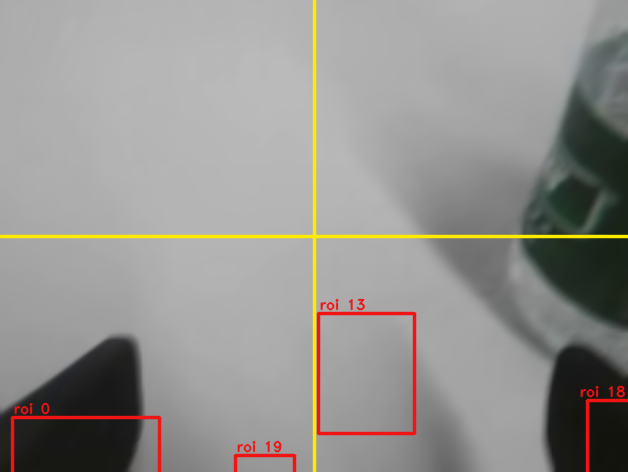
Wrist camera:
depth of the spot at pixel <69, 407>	0.093 m
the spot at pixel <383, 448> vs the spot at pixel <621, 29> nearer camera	The spot at pixel <621, 29>
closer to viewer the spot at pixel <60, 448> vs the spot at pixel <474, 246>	The spot at pixel <60, 448>
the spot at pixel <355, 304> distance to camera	0.193 m
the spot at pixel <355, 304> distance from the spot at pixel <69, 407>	0.110 m
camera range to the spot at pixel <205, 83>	0.277 m
